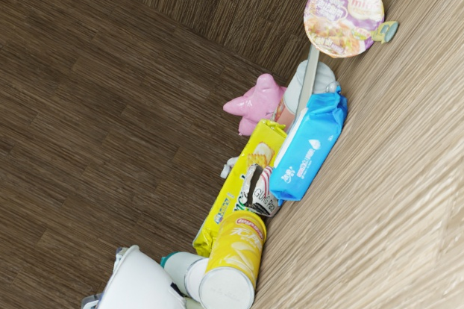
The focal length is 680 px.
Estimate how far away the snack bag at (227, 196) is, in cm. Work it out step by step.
Edge pixels: (276, 123), (193, 247)
Actual size across the view ≈ 24.6 cm
Apparent size = √((276 - 193)² + (247 - 123)²) = 149 px
Distance = focal length · actual size / apparent size = 680 · 24.6 / 149 = 112.3 cm
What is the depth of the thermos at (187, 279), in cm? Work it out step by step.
Edge pixels: (191, 253), (183, 294)
Actual size across the view ≈ 6.7 cm
Apparent size = √((191 - 183)² + (294 - 253)²) = 42 px
Distance = focal length · actual size / apparent size = 680 · 6.7 / 42 = 108.5 cm
